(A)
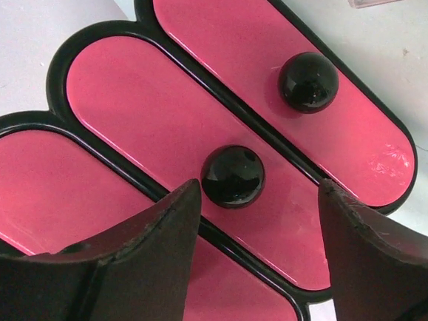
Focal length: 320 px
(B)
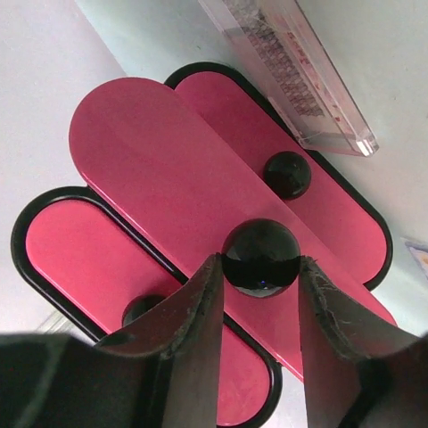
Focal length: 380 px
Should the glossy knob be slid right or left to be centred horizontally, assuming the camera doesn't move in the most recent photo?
Left.

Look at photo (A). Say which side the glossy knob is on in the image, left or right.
Right.

